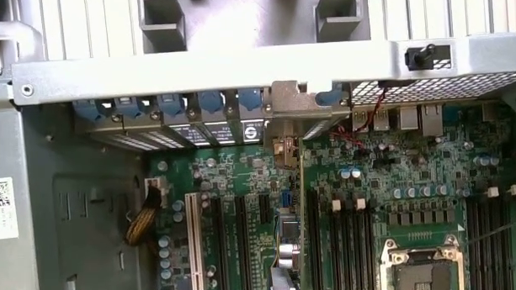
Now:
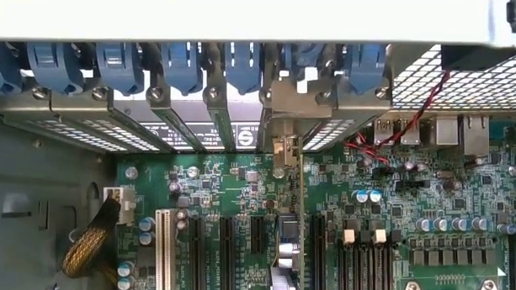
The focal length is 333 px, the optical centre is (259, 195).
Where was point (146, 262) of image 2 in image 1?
[179, 235]
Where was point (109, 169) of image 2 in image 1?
[145, 164]
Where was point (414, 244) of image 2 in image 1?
[390, 209]
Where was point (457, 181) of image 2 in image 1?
[422, 156]
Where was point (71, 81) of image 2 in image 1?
[139, 110]
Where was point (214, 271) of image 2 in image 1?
[232, 239]
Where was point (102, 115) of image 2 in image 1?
[155, 129]
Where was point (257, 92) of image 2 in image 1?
[259, 108]
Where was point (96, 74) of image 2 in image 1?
[152, 104]
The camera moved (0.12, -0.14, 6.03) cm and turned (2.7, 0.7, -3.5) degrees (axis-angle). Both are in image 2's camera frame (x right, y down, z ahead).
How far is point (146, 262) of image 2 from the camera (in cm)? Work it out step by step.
Same point in image 1: (179, 235)
Lens distortion: small
Without the rotation = (179, 235) rotated by (-2.7, -0.7, 3.5) degrees = (171, 246)
Disparity in x = 171 - 146 = 25 px
Pixels from centre = 171 - 259 = -88 px
Depth = (focal length * move right - pixels from centre * move ahead) / disparity = (333 * 0.12 - (-88) * 6.03) / 25 = (39.96 - (-530.64)) / 25 = 570.6 / 25 = 22.8 cm
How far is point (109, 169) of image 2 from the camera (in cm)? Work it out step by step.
Same point in image 1: (145, 164)
Lens distortion: small
Without the rotation = (145, 164) rotated by (-2.7, -0.7, 3.5) degrees = (143, 173)
Disparity in x = 143 - 109 = 34 px
Pixels from centre = 143 - 259 = -116 px
Depth = (focal length * move right - pixels from centre * move ahead) / disparity = (333 * 0.12 - (-116) * 6.03) / 34 = (39.96 - (-699.48)) / 34 = 739.44 / 34 = 21.7 cm
